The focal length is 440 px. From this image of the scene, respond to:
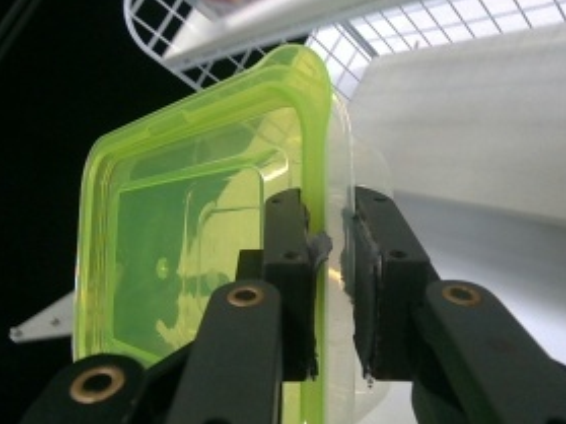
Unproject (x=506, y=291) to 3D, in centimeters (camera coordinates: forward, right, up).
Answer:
(27.4, 14.0, -4.9)

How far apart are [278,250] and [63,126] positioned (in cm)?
114.1

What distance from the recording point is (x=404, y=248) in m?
0.080

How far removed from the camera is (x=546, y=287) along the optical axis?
256 millimetres

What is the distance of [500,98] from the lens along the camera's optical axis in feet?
1.066

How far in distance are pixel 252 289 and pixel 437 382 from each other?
0.033 meters

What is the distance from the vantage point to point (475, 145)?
32.3cm

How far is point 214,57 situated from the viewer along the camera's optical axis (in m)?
0.296

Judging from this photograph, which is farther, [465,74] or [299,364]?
[465,74]

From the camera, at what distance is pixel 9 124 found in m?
1.003

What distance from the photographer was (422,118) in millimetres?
377

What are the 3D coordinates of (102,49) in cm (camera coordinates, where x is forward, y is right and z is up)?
(107.7, -44.5, 40.1)

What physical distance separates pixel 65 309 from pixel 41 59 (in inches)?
34.81

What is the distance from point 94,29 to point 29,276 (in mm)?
630

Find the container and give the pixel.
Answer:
(193, 242)

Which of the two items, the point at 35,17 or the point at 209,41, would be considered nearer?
the point at 209,41

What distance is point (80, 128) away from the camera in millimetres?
1090

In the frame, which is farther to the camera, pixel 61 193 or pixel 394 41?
pixel 61 193
